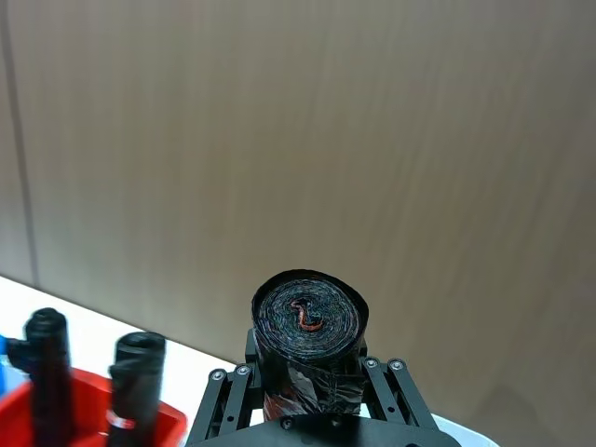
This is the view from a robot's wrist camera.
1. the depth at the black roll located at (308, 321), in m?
Its depth is about 0.134 m.
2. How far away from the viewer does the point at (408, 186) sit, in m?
Around 0.389 m.
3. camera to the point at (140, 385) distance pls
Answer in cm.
The point at (140, 385) sits about 32.4 cm away.
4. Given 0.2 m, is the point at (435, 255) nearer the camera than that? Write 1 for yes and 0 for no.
0
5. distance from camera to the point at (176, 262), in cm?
Roughly 52.5 cm.
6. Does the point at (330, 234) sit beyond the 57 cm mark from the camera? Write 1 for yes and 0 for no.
0
